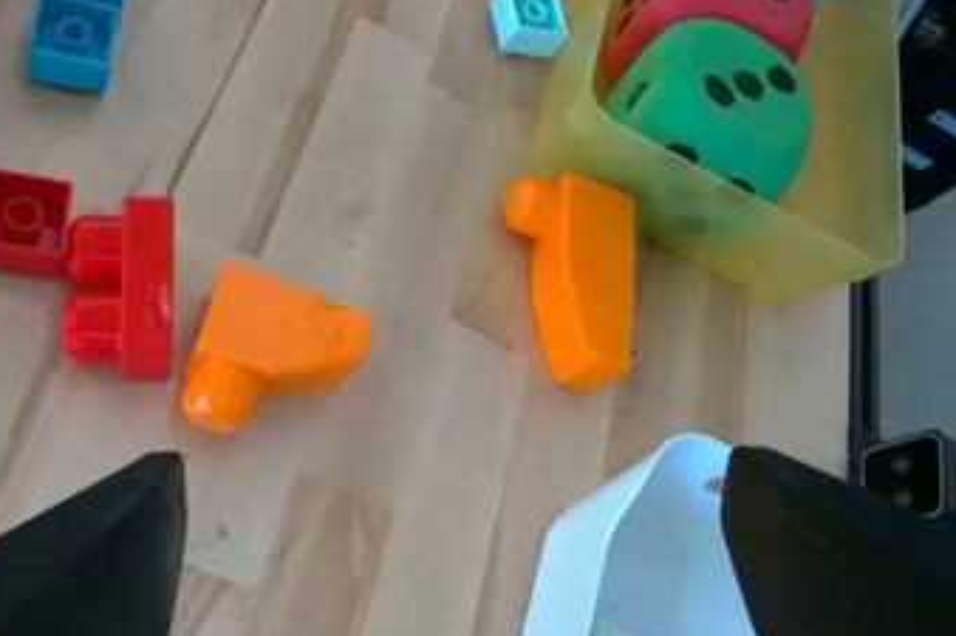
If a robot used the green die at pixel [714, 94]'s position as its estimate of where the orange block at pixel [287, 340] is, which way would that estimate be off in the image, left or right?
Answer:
right
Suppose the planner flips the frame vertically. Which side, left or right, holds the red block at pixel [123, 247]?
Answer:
left
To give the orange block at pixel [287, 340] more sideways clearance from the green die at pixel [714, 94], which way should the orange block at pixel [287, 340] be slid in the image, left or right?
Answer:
left
